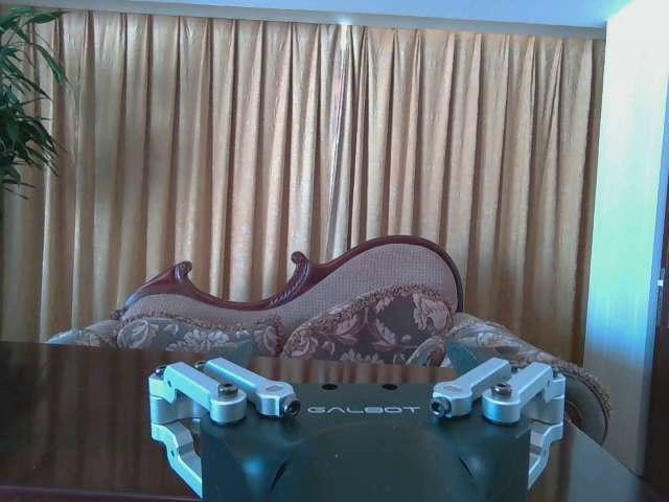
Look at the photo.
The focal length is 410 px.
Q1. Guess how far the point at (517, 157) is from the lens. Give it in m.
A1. approximately 2.56 m

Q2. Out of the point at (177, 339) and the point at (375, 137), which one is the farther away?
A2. the point at (375, 137)

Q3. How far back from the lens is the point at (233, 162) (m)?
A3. approximately 2.52 m

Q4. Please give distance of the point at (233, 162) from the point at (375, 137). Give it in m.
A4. approximately 0.89 m

